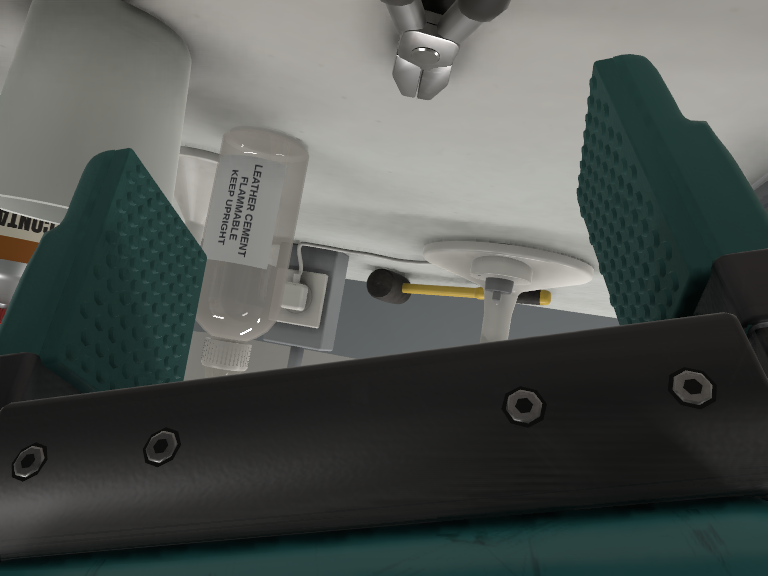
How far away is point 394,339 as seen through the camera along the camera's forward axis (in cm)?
291.0

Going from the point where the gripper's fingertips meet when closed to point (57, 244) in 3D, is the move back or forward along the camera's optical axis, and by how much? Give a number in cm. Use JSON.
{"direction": "back", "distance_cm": 2.5}

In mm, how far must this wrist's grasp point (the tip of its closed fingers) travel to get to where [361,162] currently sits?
299

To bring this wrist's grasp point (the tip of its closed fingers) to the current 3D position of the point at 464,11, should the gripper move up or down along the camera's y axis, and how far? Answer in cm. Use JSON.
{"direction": "up", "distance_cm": 6.7}

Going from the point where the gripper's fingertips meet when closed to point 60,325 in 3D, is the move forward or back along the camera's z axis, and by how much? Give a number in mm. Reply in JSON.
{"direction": "back", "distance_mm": 36}

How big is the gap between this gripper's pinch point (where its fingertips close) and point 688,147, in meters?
0.065

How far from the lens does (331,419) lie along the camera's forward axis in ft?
0.217

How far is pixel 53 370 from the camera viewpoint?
91 mm

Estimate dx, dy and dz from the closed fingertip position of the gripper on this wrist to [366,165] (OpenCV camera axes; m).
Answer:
(-0.010, -0.066, 0.296)

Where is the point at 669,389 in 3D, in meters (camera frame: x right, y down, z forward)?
(0.031, 0.011, 0.061)

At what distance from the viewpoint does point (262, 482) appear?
0.063 m

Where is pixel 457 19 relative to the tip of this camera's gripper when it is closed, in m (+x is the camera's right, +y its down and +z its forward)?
(0.029, -0.068, 0.069)

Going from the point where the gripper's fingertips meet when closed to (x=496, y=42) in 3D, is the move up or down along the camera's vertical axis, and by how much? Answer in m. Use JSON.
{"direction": "up", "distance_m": 0.074}

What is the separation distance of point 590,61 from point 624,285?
16.1cm

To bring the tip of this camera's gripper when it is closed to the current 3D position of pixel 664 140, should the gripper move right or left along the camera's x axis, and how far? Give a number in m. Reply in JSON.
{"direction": "right", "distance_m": 0.049}

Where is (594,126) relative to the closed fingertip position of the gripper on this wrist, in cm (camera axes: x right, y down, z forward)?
(4.5, -0.6, -1.8)

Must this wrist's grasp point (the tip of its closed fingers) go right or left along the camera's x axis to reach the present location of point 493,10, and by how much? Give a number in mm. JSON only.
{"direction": "right", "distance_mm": 39}

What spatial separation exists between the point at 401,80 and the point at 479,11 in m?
0.067

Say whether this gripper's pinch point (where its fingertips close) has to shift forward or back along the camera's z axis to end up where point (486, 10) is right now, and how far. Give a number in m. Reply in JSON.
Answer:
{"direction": "forward", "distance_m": 0.055}
